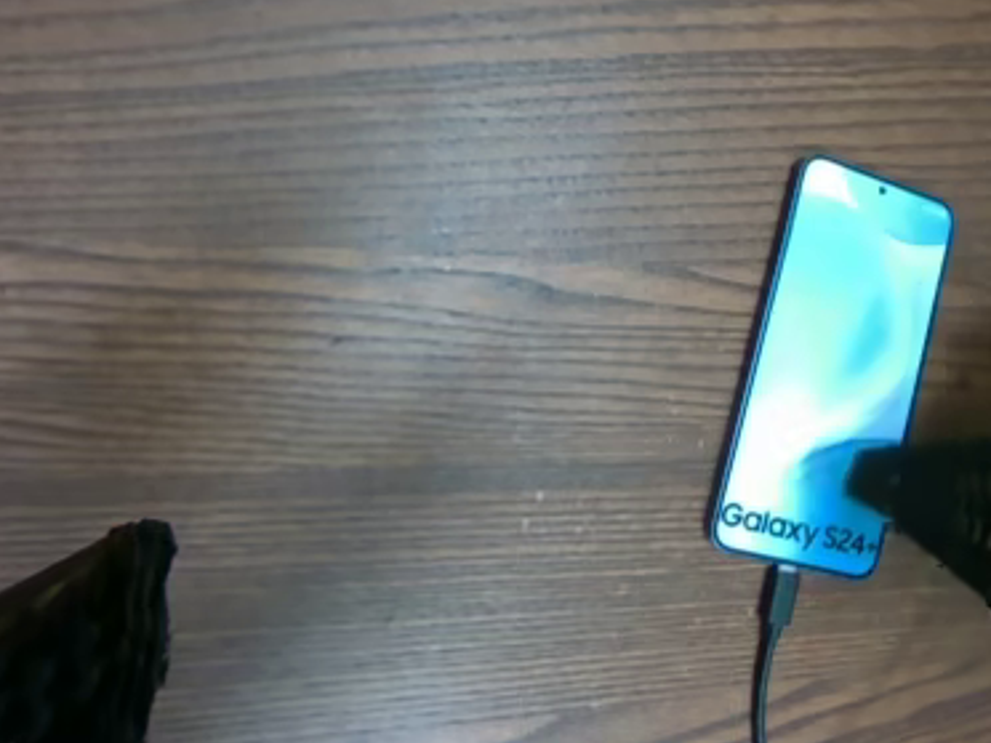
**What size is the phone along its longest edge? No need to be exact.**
At its longest, the phone measures roughly 16 centimetres.

